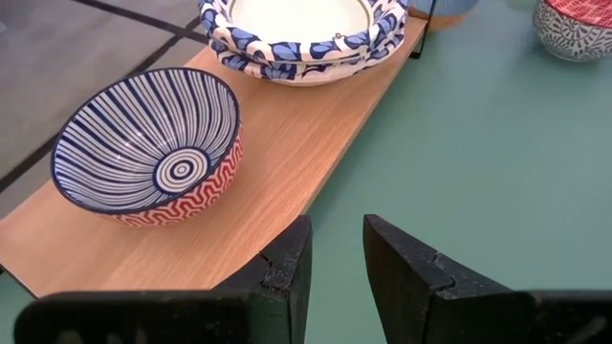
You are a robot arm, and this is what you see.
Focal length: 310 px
Operator: What's the distance from my viewpoint to the shelf @ 277,183 (m)?
Robot: 0.243 meters
Operator: For this image, determine the depth of pixel 120,134. (Unit: m)
Robot: 0.233 meters
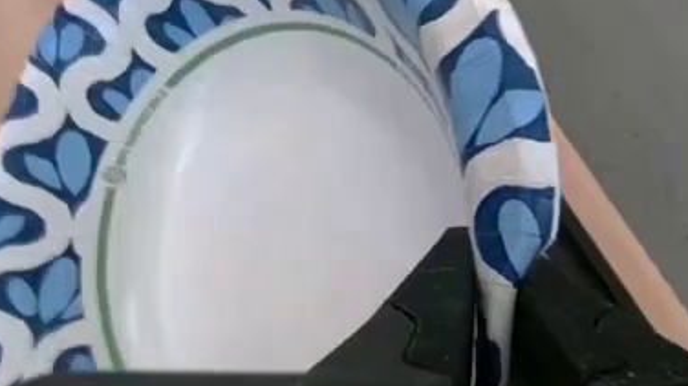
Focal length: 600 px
Operator: What's the distance from my viewpoint to pixel 646,96 (m)?
Robot: 1.208 meters
Operator: For this image, determine the depth of the wide bowl @ 264,213. (Unit: m)
Robot: 0.177 meters
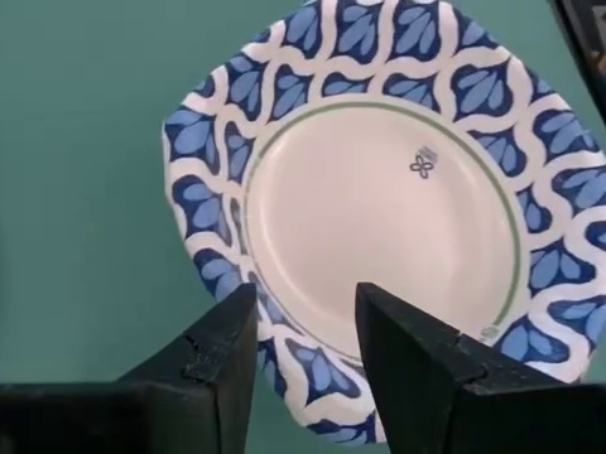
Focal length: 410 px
Operator: What's the distance from my viewpoint to the green mat @ 13,139 (m)?
Robot: 0.164 meters
Operator: For this image, determine the depth of the wide bowl @ 393,216. (Unit: m)
Robot: 0.192 meters
